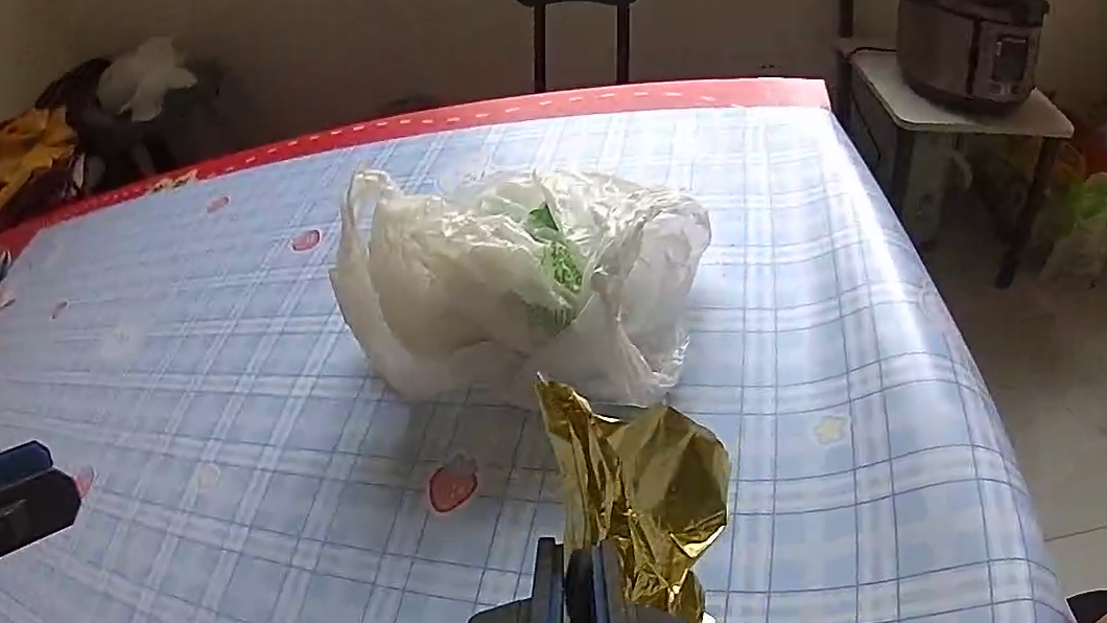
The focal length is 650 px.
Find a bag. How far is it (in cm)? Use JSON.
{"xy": [558, 273], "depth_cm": 28.0}
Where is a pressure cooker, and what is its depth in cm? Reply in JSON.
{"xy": [969, 19], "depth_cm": 74.5}
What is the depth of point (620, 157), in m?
0.436
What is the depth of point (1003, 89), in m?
0.816
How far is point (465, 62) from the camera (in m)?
1.263
